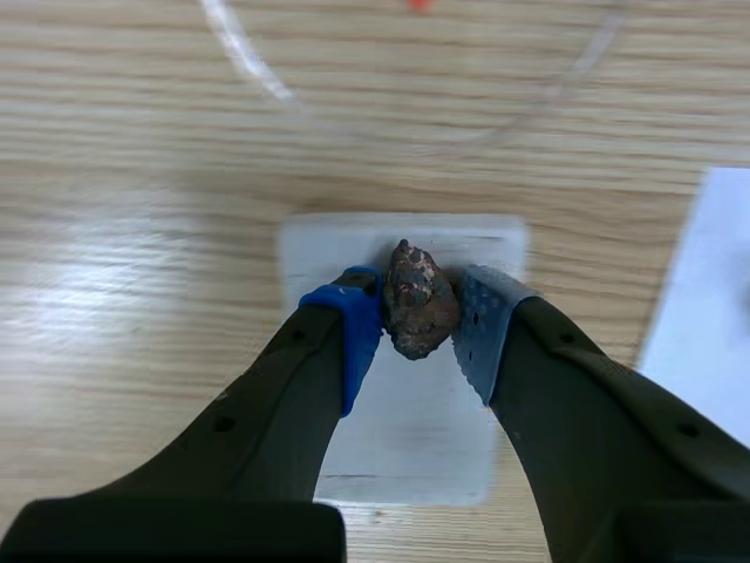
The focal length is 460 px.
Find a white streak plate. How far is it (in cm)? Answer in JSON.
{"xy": [328, 252], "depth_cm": 11.2}
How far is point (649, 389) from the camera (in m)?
0.081
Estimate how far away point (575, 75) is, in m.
0.101
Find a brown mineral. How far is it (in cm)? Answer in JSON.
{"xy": [421, 303], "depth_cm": 12.4}
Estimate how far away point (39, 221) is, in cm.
12.4
